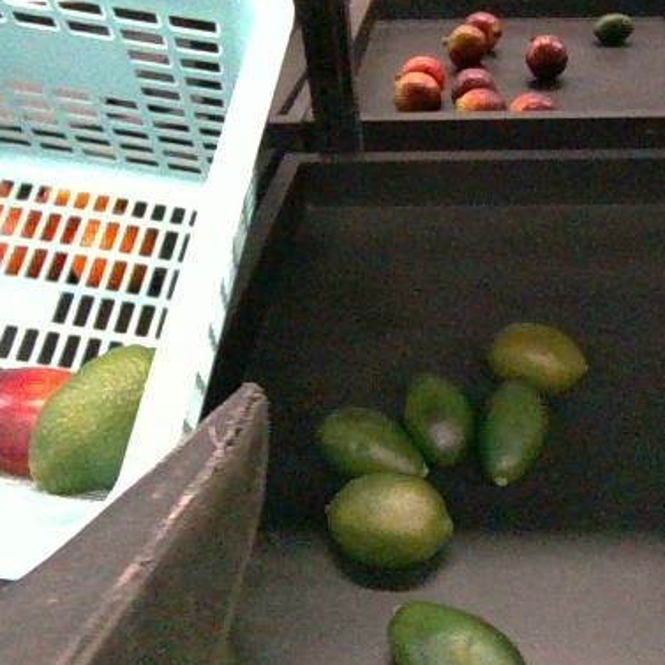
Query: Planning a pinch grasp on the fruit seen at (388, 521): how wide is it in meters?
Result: 0.089
